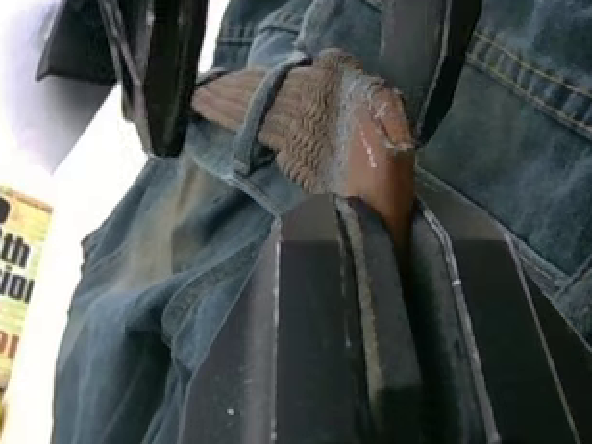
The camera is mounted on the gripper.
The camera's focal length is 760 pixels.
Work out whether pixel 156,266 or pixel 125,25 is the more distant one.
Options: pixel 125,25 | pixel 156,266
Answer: pixel 156,266
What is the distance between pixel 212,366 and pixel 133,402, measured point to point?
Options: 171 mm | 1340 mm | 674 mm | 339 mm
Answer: 339 mm
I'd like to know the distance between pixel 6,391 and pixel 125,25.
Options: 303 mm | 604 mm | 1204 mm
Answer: 604 mm
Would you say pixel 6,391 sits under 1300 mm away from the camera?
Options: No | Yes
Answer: Yes
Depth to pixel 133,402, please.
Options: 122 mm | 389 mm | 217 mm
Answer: 389 mm
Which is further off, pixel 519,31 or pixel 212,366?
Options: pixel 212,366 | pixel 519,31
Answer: pixel 519,31
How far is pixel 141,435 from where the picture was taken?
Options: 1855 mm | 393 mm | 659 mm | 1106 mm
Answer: 393 mm
